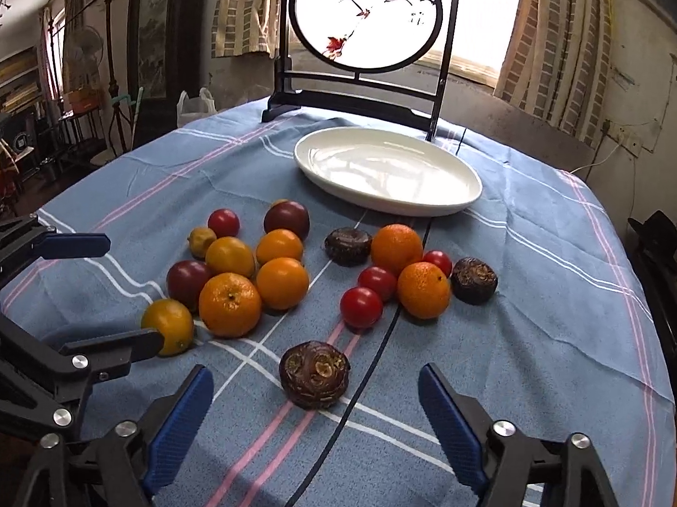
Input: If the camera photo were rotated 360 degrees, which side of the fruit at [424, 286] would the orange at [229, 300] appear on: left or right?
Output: left
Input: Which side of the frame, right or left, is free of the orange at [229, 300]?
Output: right
